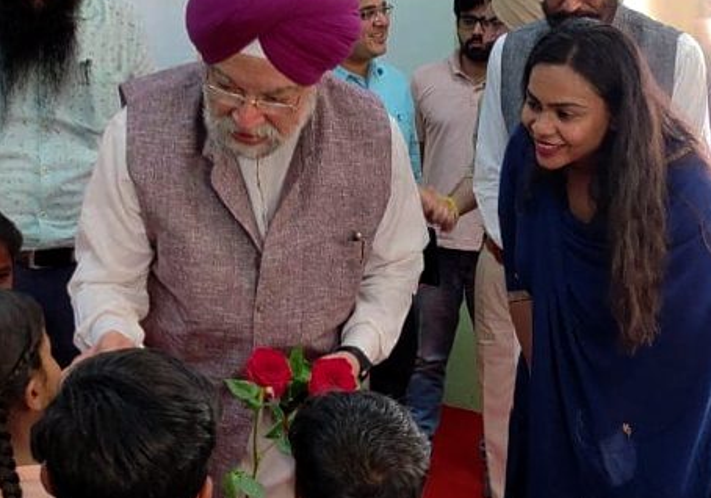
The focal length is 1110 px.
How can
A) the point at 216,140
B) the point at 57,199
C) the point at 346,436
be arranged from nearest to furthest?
the point at 346,436
the point at 216,140
the point at 57,199

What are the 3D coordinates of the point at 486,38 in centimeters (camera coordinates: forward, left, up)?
(415, -49, 79)

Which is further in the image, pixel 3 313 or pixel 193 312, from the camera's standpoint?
pixel 193 312

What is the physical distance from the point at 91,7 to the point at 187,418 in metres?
1.66

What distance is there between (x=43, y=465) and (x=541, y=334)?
1.09m

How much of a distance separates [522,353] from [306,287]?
621mm

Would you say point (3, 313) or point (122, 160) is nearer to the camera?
point (3, 313)

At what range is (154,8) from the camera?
387 cm

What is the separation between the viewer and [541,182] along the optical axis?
7.11ft

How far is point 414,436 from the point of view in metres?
1.50

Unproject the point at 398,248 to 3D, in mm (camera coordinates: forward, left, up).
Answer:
(2083, -82, 2)

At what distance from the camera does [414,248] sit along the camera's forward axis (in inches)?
82.4

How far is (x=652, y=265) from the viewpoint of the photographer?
2.00 meters

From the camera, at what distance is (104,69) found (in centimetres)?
273

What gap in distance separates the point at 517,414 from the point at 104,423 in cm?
121

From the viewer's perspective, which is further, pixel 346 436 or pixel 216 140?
pixel 216 140

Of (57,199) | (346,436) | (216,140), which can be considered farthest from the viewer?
(57,199)

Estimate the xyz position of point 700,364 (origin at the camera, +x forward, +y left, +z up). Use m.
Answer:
(2.02, -0.64, -0.21)

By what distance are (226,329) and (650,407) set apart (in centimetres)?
80

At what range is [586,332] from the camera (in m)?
2.11

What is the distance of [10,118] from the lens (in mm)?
2640

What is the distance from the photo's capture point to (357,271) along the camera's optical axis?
80.4 inches

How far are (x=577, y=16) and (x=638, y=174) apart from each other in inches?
38.7
